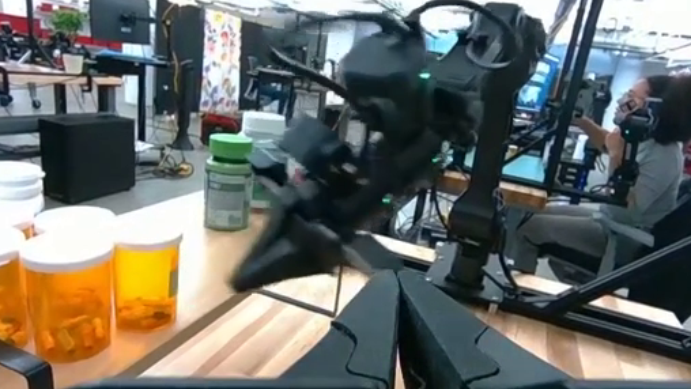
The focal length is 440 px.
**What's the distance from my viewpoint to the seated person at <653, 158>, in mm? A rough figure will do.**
1594 mm

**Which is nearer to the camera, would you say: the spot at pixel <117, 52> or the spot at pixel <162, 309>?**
the spot at pixel <162, 309>

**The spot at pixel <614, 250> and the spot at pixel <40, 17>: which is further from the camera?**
the spot at pixel <40, 17>

